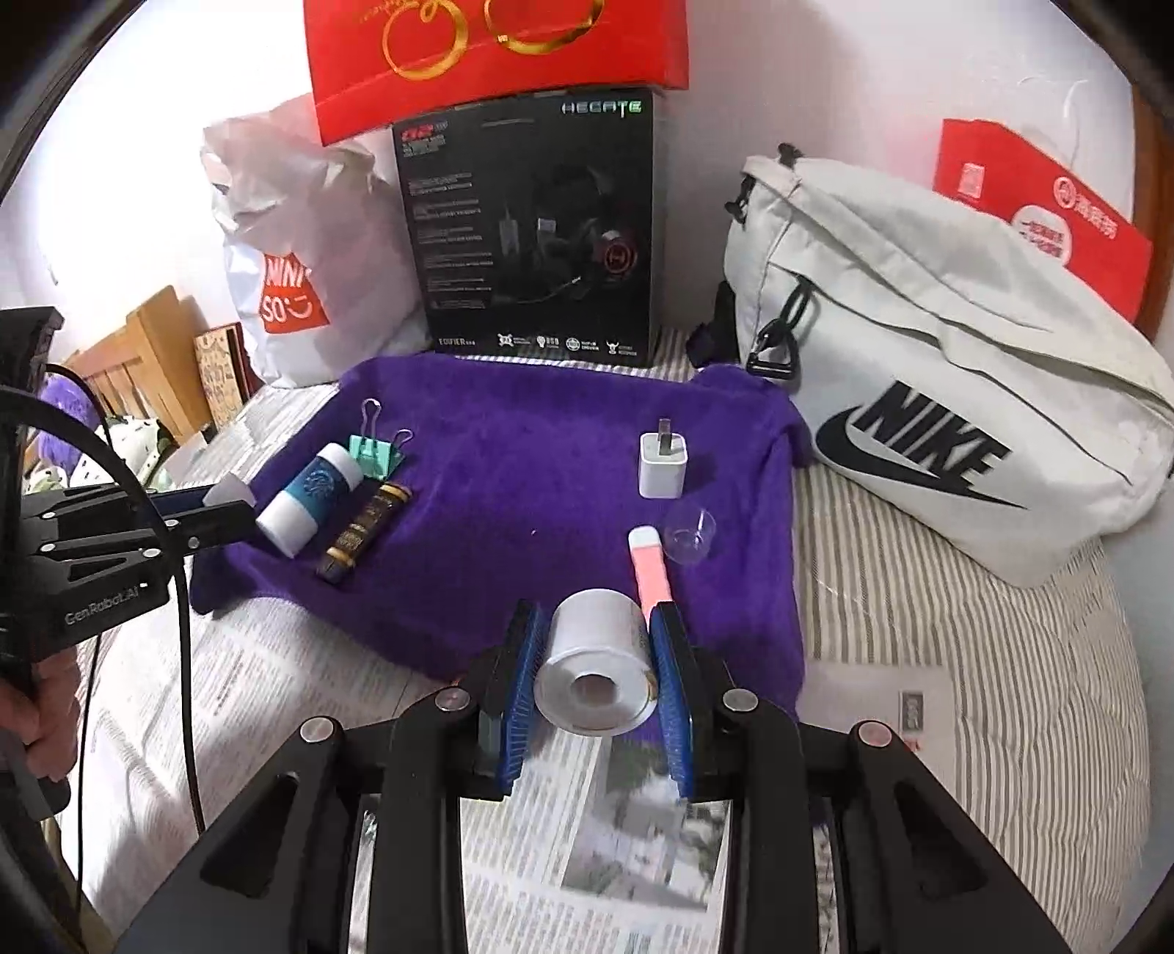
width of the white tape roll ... 25 millimeters
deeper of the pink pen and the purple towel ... the purple towel
